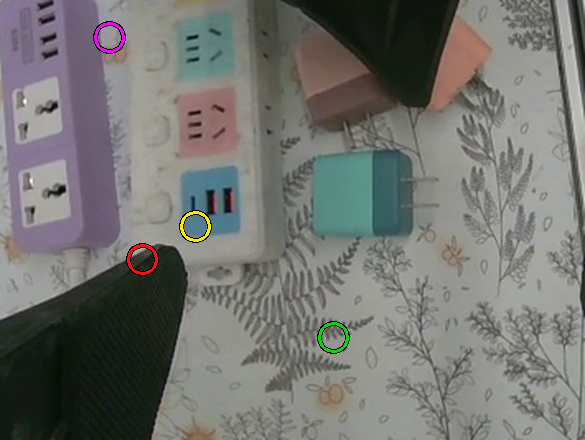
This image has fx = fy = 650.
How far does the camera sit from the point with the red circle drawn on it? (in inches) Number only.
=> 5.5
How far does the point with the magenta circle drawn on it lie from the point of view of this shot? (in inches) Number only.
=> 16.2
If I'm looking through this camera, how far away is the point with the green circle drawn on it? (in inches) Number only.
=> 13.4
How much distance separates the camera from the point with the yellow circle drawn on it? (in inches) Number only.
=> 13.5
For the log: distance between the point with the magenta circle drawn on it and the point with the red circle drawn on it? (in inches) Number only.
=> 12.2
